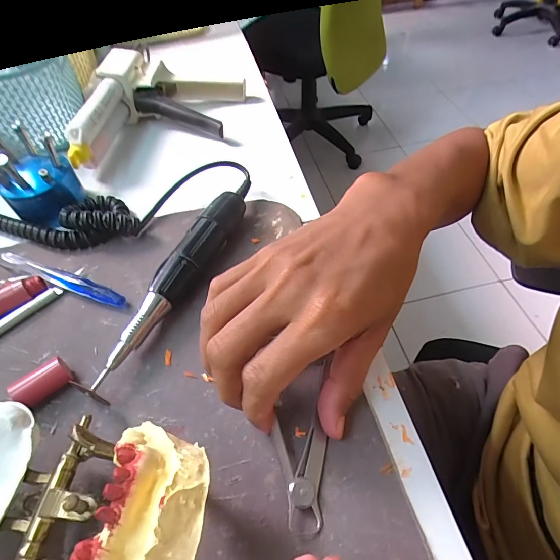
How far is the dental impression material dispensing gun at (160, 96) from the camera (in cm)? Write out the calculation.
Edge pixels: (65, 127), (245, 84)
Physical span ≈ 18.8 cm
Apparent span = √((245 − 65)² + (127 − 84)²) = 185 px
Focal length ≈ 370 px
Distance from the camera = focal length × physical span / apparent span = 370 × 18.8 / 185 = 37.6 cm
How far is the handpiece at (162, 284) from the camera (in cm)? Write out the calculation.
Edge pixels: (240, 189), (89, 395)
Physical span ≈ 17.9 cm
Apparent span = √((240 − 89)² + (395 − 189)²) = 255 px
Distance from the camera = focal length × physical span / apparent span = 370 × 17.9 / 255 = 26.0 cm
